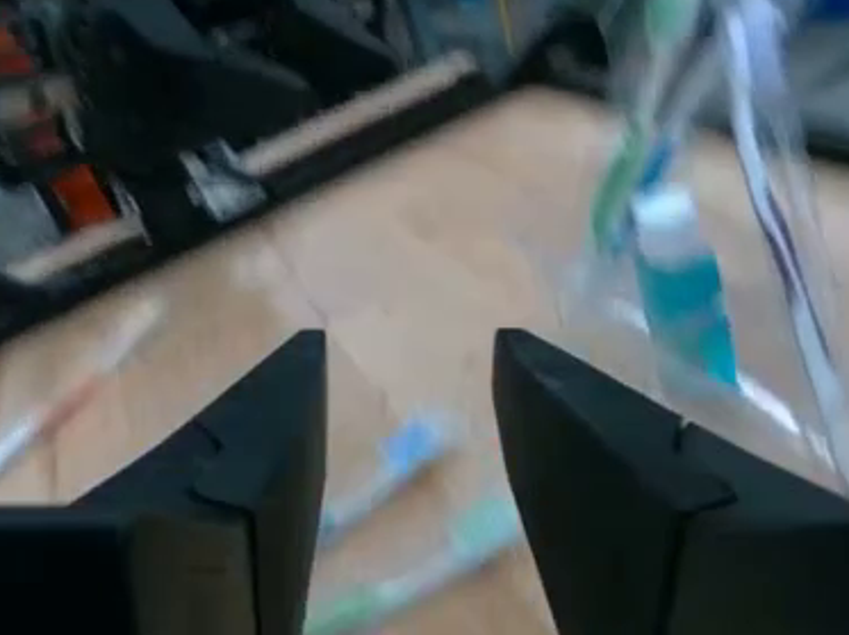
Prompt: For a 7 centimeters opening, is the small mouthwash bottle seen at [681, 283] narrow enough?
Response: Yes.

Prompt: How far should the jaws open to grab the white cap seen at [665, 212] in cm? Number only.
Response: 2.3

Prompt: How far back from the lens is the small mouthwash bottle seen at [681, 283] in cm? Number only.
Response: 28.7

